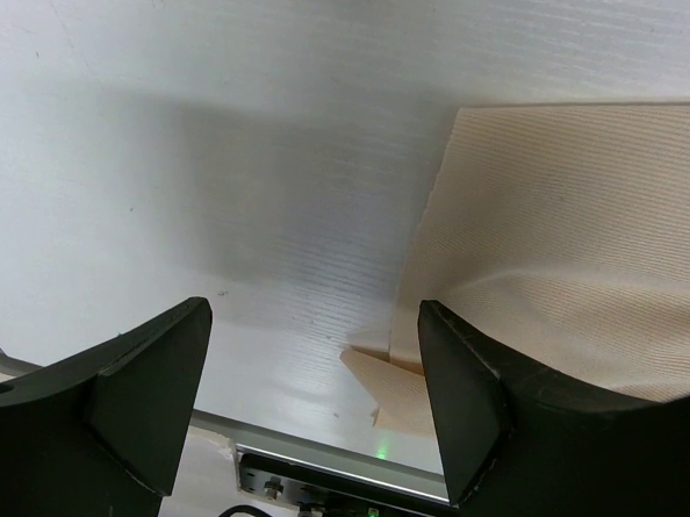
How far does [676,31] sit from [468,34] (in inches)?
1.48

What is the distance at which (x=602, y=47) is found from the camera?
91 mm

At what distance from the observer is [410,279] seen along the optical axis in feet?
0.503

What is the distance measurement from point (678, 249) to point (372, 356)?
4.50 inches

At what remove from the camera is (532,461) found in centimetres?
6.6

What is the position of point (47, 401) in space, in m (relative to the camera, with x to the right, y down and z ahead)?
(-0.045, 0.021, 0.066)

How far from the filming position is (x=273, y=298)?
178mm

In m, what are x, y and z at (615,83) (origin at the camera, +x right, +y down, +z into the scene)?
(0.056, -0.036, 0.096)

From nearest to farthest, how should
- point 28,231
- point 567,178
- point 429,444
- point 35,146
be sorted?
1. point 567,178
2. point 35,146
3. point 28,231
4. point 429,444

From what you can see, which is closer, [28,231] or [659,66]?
[659,66]

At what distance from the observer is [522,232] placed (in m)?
0.129

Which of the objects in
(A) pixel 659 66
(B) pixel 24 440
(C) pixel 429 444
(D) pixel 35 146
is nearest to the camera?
(B) pixel 24 440

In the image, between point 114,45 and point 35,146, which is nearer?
point 114,45

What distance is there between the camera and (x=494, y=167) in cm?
11.6

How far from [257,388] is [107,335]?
0.084 m

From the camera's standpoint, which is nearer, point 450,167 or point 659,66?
point 659,66

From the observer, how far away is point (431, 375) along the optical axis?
131mm

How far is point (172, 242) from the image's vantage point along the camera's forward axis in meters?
0.165

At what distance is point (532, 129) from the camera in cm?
10.7

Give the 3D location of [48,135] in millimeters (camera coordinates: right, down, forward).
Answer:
(-93, -39, 138)

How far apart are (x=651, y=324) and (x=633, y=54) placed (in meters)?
0.091

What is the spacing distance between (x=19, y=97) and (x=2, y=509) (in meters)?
0.118

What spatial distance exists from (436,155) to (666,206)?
58 mm
